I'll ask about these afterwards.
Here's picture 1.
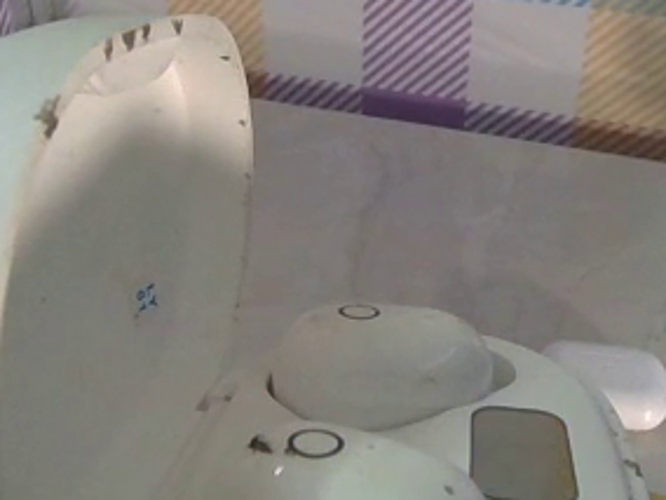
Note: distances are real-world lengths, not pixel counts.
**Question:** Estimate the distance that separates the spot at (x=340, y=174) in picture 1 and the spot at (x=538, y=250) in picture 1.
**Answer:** distance from the spot at (x=340, y=174) in picture 1 to the spot at (x=538, y=250) in picture 1 is roughly 14.6 centimeters

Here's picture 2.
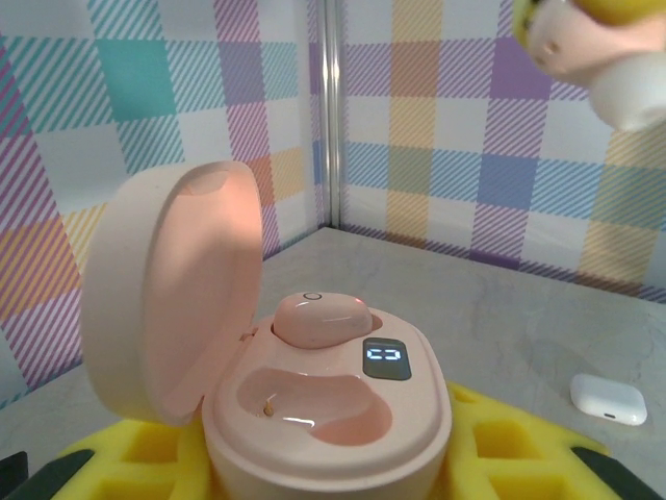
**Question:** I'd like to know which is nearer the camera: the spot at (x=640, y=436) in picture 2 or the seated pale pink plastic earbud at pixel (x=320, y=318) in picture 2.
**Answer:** Of the spot at (x=640, y=436) in picture 2 and the seated pale pink plastic earbud at pixel (x=320, y=318) in picture 2, the one in front from the camera's view is the seated pale pink plastic earbud at pixel (x=320, y=318) in picture 2.

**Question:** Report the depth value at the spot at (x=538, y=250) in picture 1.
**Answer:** The spot at (x=538, y=250) in picture 1 is at a depth of 53.6 centimeters.

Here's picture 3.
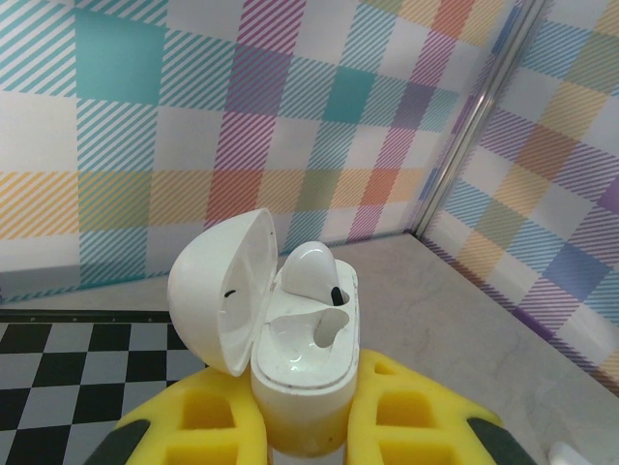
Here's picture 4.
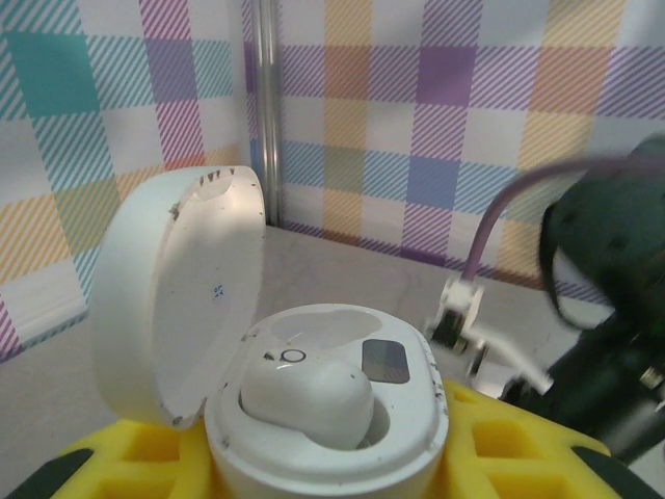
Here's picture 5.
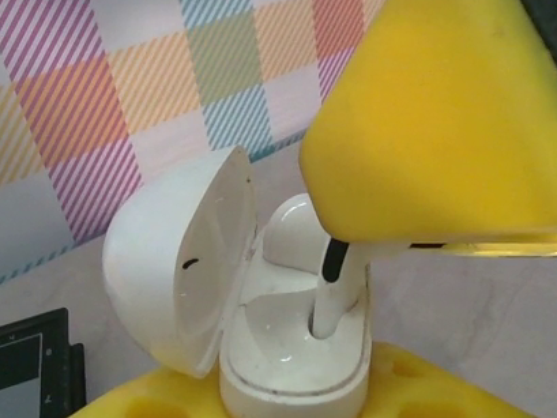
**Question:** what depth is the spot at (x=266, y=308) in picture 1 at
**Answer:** The range from the camera to the spot at (x=266, y=308) in picture 1 is 49.4 centimeters.

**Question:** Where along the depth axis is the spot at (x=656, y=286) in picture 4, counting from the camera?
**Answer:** Along the camera's viewing axis, the spot at (x=656, y=286) in picture 4 is 15.3 centimeters out.

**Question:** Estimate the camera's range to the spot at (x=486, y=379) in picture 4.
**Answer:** From where the picture was taken, the spot at (x=486, y=379) in picture 4 is about 42.1 centimeters away.

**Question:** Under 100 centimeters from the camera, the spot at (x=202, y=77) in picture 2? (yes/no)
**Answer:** Yes

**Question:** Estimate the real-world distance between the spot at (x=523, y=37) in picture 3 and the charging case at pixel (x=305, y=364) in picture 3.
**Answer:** The spot at (x=523, y=37) in picture 3 and the charging case at pixel (x=305, y=364) in picture 3 sit about 91.6 centimeters from each other.

